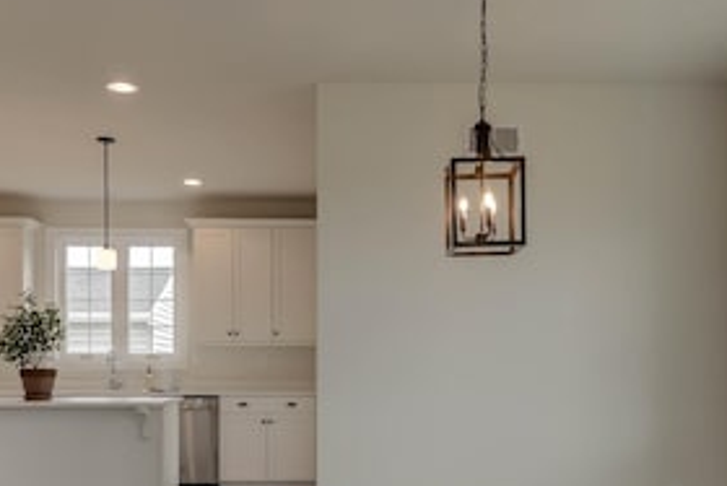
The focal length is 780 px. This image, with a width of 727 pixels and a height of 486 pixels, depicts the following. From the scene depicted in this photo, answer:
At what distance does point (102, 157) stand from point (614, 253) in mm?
3792

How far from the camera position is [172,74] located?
4330mm

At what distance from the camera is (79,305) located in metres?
7.48

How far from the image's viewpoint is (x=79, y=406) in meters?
5.04

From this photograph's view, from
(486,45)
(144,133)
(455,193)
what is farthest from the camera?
(144,133)

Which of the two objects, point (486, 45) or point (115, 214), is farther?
point (115, 214)

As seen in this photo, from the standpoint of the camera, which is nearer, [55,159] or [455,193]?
[455,193]

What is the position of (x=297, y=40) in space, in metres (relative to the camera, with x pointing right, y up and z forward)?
(-0.32, 0.93, 3.91)

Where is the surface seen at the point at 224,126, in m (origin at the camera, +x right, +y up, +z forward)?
(-0.91, 0.73, 5.27)

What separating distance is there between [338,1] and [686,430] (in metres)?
2.92

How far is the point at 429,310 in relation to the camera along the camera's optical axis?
14.3ft

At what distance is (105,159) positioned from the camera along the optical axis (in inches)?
240

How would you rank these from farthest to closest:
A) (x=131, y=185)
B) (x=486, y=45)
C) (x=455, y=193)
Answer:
(x=131, y=185) → (x=486, y=45) → (x=455, y=193)

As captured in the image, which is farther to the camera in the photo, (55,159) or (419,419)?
(55,159)

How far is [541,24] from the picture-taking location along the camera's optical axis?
12.5 feet

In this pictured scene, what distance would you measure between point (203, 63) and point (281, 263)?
3.28 m

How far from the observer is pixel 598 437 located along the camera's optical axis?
4.26 m

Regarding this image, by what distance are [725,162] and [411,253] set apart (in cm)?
185

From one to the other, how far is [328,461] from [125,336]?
3.92 metres

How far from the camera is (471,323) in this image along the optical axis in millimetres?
4345

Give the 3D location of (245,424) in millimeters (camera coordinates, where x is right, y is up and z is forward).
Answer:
(-1077, -1664, 6897)

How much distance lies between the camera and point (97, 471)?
507 cm

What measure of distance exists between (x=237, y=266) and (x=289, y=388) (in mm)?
1257
